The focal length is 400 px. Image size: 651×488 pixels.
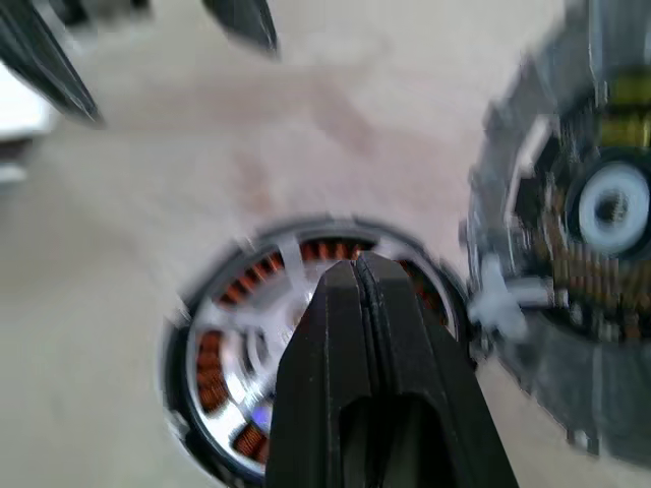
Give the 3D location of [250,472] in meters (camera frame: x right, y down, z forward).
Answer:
(-0.019, 0.062, 0.108)

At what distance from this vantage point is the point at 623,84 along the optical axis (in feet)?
0.264

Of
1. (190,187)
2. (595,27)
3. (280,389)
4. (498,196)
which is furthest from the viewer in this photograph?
(190,187)

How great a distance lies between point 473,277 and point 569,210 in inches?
1.17

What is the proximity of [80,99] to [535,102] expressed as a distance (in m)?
0.133

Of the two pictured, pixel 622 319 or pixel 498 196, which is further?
pixel 498 196

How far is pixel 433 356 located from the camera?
0.205ft

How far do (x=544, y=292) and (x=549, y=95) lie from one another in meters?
0.046

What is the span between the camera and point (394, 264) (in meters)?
0.090

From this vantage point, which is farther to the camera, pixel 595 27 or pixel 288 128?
pixel 288 128

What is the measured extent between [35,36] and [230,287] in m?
0.105

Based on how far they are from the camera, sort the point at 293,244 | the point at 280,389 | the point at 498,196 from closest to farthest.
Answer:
the point at 280,389 → the point at 498,196 → the point at 293,244

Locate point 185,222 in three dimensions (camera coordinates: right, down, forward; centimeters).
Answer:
(-6.3, -1.0, 18.9)

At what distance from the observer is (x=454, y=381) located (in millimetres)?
60

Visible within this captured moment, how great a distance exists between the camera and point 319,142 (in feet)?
0.715

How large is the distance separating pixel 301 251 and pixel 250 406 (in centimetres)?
4.9

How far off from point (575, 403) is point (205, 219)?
0.157 meters

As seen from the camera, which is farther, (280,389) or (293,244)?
(293,244)

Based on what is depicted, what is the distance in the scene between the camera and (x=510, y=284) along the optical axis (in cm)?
10.0

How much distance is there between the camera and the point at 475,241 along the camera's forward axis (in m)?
0.111

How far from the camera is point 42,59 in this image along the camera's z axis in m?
0.128

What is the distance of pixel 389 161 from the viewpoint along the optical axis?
8.03 inches

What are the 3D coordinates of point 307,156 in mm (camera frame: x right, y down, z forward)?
(-7, -46, 212)
